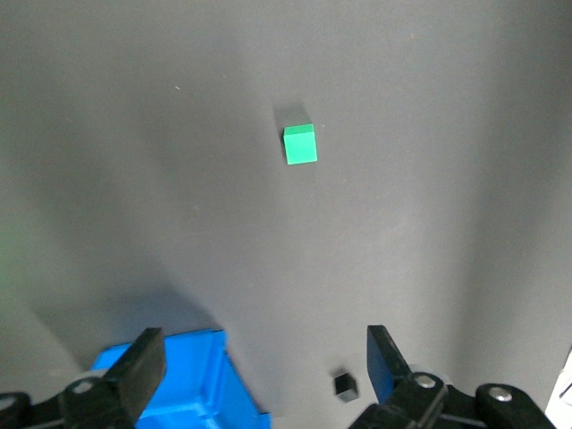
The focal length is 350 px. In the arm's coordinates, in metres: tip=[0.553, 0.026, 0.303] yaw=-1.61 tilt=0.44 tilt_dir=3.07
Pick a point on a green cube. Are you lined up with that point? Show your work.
Green cube: pixel (298, 138)
Going straight down, the gripper lands at: (282, 143)
Offset right in the image ~ 0.019 m
Offset up in the image ~ 0.017 m
Image right, in the arm's axes = (cos(yaw), sin(yaw)) = (cos(-1.61), sin(-1.61)) = (-0.039, -0.999)
Image up, in the arm's axes = (-sin(yaw), cos(yaw)) = (0.999, -0.039)
Move = offset right * image right + offset up * image up = 0.019 * (-0.039, -0.999) + 0.017 * (0.999, -0.039) = (0.016, -0.020) m
New position = tip + move = (0.553, 0.026) + (0.016, -0.020) = (0.569, 0.006) m
Distance to move = sqrt(0.016**2 + (-0.020)**2) = 0.026 m
Lined up (within 0.02 m)? 0.026 >= 0.02, so no
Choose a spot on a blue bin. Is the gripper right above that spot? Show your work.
Blue bin: pixel (201, 393)
Going straight down, the gripper lands at: (282, 143)
Offset right in the image ~ -0.123 m
Offset up in the image ~ -0.326 m
Image right, in the arm's axes = (cos(yaw), sin(yaw)) = (cos(-1.61), sin(-1.61)) = (-0.039, -0.999)
Image up, in the arm's axes = (-sin(yaw), cos(yaw)) = (0.999, -0.039)
Move = offset right * image right + offset up * image up = -0.123 * (-0.039, -0.999) + (-0.326) * (0.999, -0.039) = (-0.321, 0.136) m
New position = tip + move = (0.553, 0.026) + (-0.321, 0.136) = (0.232, 0.162) m
Distance to move = sqrt((-0.321)**2 + 0.136**2) = 0.349 m
Lined up (within 0.02 m)? 0.349 >= 0.02, so no
